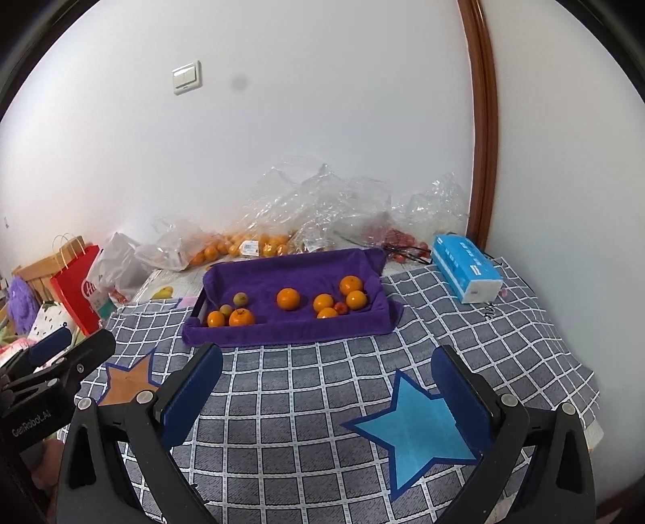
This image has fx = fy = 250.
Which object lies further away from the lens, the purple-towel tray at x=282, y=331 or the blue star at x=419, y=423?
the purple-towel tray
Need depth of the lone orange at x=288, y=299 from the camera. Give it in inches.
roughly 16.4 in
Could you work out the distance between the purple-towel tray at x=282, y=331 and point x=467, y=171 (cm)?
roughly 65.4 cm
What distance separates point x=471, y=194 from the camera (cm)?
roughly 63.0 cm
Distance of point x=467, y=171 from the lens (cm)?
roughly 59.5 cm
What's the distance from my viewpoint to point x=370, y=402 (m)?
roughly 0.272 m
